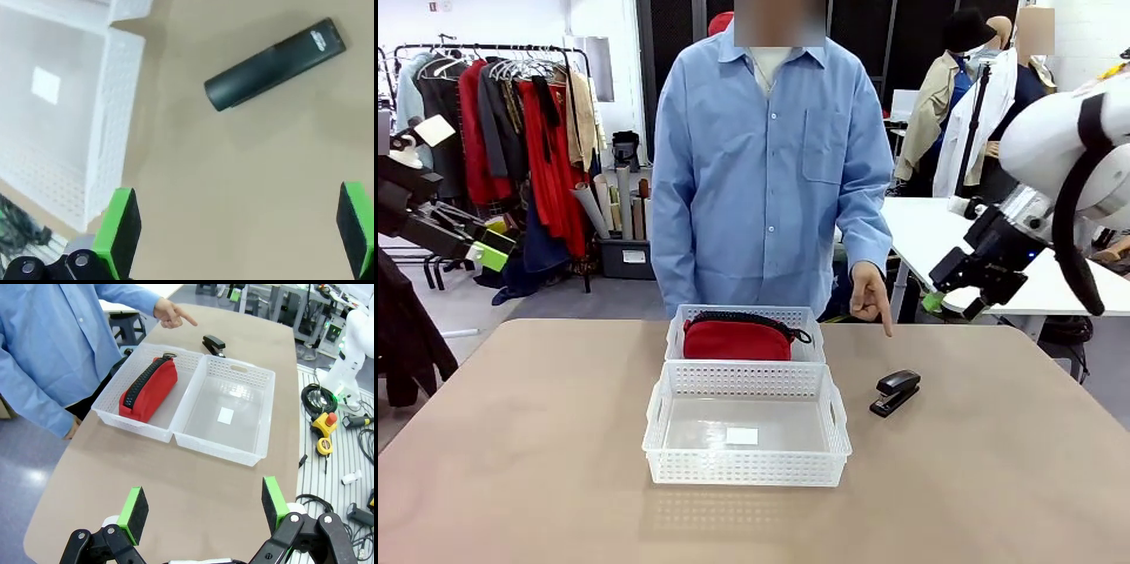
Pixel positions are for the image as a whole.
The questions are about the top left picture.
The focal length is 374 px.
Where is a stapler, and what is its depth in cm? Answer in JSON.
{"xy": [274, 65], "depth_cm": 28.7}
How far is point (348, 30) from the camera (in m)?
0.31
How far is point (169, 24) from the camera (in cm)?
36.6
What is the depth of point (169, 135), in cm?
38.3
